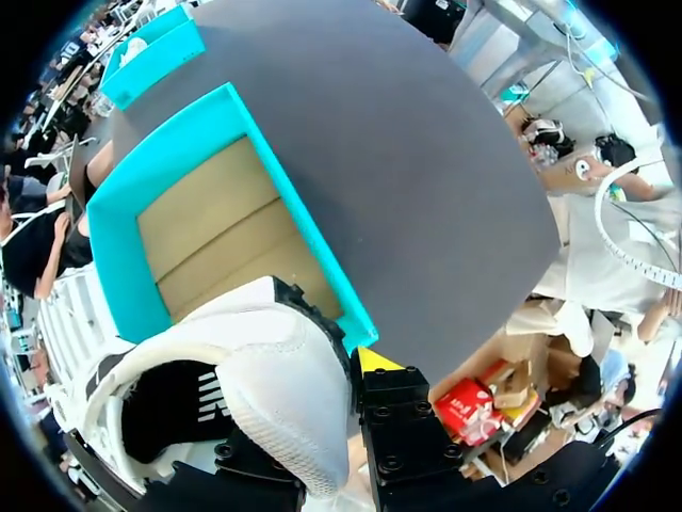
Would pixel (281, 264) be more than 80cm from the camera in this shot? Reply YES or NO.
NO

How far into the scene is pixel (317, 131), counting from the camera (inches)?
roughly 14.1in

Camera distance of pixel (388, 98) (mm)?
roughly 378mm

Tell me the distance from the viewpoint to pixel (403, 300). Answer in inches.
roughly 14.4in

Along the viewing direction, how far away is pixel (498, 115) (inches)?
roughly 16.5in

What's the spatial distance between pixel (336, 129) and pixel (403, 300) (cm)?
roughly 32.6cm

